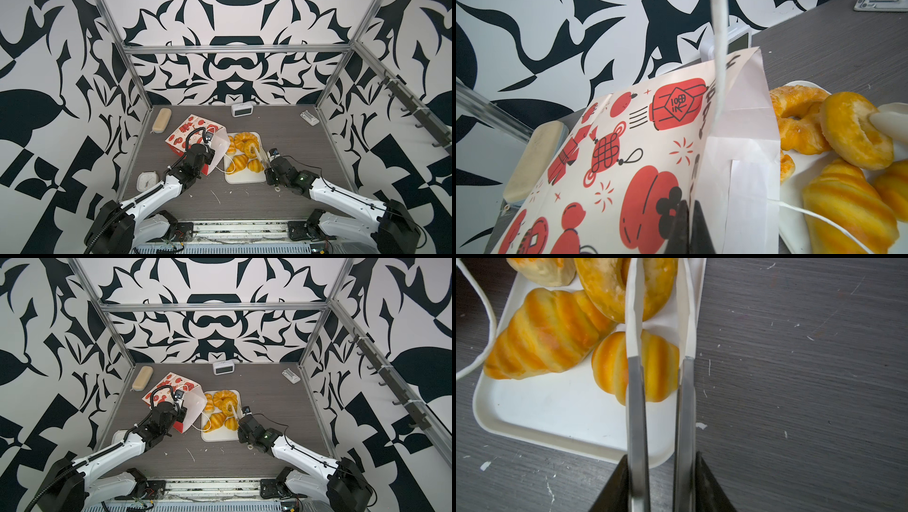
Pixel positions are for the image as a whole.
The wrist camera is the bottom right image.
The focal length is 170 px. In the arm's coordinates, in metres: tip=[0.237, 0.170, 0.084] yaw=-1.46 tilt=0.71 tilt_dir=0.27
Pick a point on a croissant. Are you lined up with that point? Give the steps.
Croissant: pixel (550, 332)
Going straight down, the gripper lands at: (669, 440)
Error right in the image ~ -0.102 m
Error up in the image ~ 0.090 m
Image right, in the arm's axes = (cos(yaw), sin(yaw)) = (cos(-1.46), sin(-1.46)) = (0.111, -0.994)
Image up, in the arm's axes = (-sin(yaw), cos(yaw)) = (0.994, 0.111)
Move = error right * image right + error up * image up = -0.102 * (0.111, -0.994) + 0.090 * (0.994, 0.111) = (0.078, 0.111) m
Target = tip + move = (0.237, 0.170) + (0.078, 0.111) = (0.315, 0.281) m
Length of the move = sqrt(0.078**2 + 0.111**2) = 0.136 m
Lined up (within 0.02 m)? 0.136 >= 0.02, so no
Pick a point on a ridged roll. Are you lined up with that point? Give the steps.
Ridged roll: pixel (659, 366)
Going straight down, the gripper lands at: (669, 440)
Error right in the image ~ -0.005 m
Error up in the image ~ 0.060 m
Image right, in the arm's axes = (cos(yaw), sin(yaw)) = (cos(-1.46), sin(-1.46)) = (0.111, -0.994)
Image up, in the arm's axes = (-sin(yaw), cos(yaw)) = (0.994, 0.111)
Move = error right * image right + error up * image up = -0.005 * (0.111, -0.994) + 0.060 * (0.994, 0.111) = (0.059, 0.012) m
Target = tip + move = (0.237, 0.170) + (0.059, 0.012) = (0.296, 0.182) m
Length of the move = sqrt(0.059**2 + 0.012**2) = 0.060 m
Lined up (within 0.02 m)? 0.060 >= 0.02, so no
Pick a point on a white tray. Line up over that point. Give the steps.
White tray: pixel (550, 407)
Going straight down, the gripper lands at: (669, 440)
Error right in the image ~ -0.129 m
Error up in the image ~ 0.029 m
Image right, in the arm's axes = (cos(yaw), sin(yaw)) = (cos(-1.46), sin(-1.46)) = (0.111, -0.994)
Image up, in the arm's axes = (-sin(yaw), cos(yaw)) = (0.994, 0.111)
Move = error right * image right + error up * image up = -0.129 * (0.111, -0.994) + 0.029 * (0.994, 0.111) = (0.015, 0.131) m
Target = tip + move = (0.237, 0.170) + (0.015, 0.131) = (0.252, 0.301) m
Length of the move = sqrt(0.015**2 + 0.131**2) = 0.132 m
Lined up before the move (within 0.02 m)? 0.132 >= 0.02, so no
